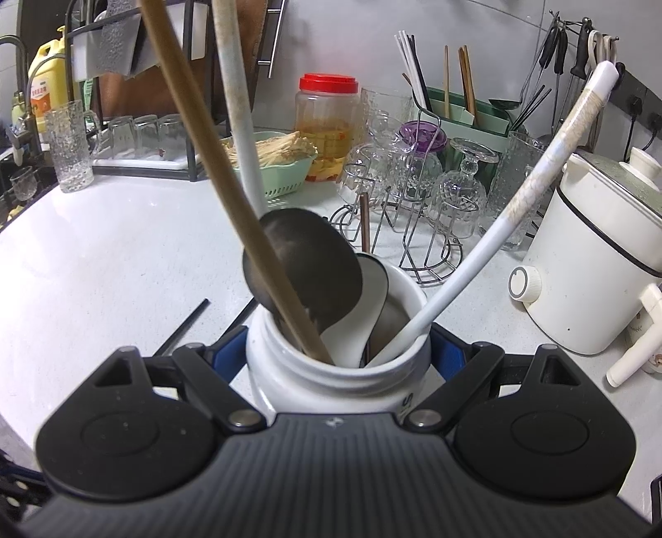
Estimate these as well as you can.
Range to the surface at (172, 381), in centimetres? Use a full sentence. The surface at (172, 381) has a depth from the camera of 7.2 cm.
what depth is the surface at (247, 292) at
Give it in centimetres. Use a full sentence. The depth of the surface at (247, 292) is 27.8 cm.
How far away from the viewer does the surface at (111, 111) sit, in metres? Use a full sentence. From where the picture was taken, the surface at (111, 111) is about 0.454 m away.
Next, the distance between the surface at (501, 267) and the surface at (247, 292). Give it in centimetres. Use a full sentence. In the real scene, the surface at (501, 267) and the surface at (247, 292) are separated by 31.0 cm, point to point.
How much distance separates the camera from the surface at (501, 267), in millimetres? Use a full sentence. The distance from the camera to the surface at (501, 267) is 356 mm.
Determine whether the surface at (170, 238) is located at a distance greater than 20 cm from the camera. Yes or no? yes
